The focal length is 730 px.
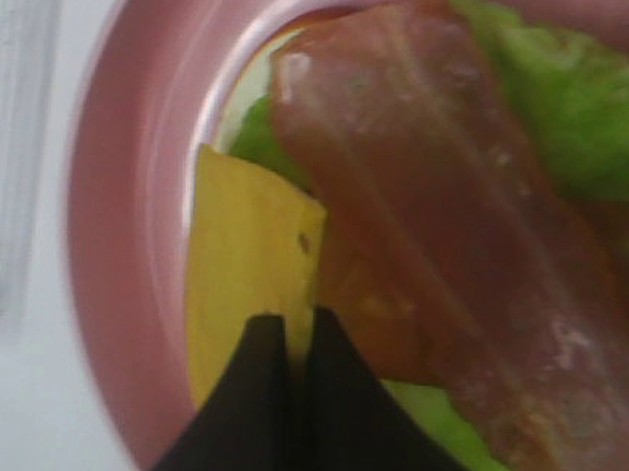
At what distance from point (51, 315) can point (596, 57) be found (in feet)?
0.62

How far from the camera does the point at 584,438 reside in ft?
0.50

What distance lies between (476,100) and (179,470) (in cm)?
10.0

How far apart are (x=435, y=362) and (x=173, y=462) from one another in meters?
0.10

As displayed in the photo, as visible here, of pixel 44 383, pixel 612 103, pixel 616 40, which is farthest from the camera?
pixel 44 383

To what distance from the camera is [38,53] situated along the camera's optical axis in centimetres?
22.7

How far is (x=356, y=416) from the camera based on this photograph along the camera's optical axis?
8.7cm

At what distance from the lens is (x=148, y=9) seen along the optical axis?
181mm

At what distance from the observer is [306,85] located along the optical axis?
0.534ft

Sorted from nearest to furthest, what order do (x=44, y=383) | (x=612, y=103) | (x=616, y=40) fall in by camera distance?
1. (x=612, y=103)
2. (x=616, y=40)
3. (x=44, y=383)

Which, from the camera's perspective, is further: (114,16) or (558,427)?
(114,16)

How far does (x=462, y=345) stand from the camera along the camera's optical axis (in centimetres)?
16.7

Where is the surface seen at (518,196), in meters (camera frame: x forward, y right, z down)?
(0.152, 0.041, -0.008)

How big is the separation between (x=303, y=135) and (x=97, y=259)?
0.07m

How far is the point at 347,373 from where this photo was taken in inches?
3.84

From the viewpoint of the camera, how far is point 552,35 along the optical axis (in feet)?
0.47

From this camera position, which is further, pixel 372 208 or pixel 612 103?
pixel 372 208

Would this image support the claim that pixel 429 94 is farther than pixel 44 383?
No

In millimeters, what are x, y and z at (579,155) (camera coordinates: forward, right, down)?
(148, 53, -16)

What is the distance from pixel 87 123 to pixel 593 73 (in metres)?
0.12

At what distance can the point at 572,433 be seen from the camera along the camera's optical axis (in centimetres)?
15.4

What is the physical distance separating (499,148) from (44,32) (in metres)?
0.15

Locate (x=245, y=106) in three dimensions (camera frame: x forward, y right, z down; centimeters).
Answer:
(18.1, -1.7, -3.3)
